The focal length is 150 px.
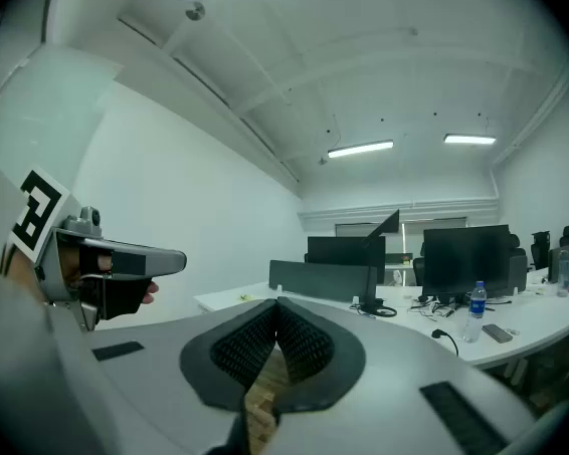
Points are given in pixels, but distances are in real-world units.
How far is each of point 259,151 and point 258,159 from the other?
21.9 cm

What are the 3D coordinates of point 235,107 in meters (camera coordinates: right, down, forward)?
(-0.822, -2.046, 2.107)

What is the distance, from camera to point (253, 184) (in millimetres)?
2504

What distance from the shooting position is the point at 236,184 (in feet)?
7.045

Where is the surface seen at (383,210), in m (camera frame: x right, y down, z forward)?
(2.273, -0.381, 3.136)

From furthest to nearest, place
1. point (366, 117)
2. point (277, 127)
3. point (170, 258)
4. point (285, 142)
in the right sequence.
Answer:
point (285, 142)
point (277, 127)
point (366, 117)
point (170, 258)

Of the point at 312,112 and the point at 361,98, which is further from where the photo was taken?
the point at 312,112

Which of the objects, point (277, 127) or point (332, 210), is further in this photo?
point (332, 210)

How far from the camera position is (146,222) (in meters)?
1.084

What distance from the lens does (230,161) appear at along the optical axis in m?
2.056

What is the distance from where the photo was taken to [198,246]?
156.0 cm

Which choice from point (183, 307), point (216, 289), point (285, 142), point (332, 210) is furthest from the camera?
point (332, 210)

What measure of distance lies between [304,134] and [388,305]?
3.262 m

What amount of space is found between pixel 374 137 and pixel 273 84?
2.282 m

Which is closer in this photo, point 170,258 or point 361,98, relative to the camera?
point 170,258

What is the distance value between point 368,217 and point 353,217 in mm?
379

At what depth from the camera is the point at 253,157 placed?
270.0cm

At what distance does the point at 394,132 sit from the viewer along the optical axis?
238.3 centimetres

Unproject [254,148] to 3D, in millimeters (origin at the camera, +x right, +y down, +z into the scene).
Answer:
(-582, -1575, 2758)

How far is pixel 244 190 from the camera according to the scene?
228.9cm

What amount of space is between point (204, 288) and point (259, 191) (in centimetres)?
180.3

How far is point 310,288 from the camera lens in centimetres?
106.9

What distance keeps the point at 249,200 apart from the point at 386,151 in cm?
327.8
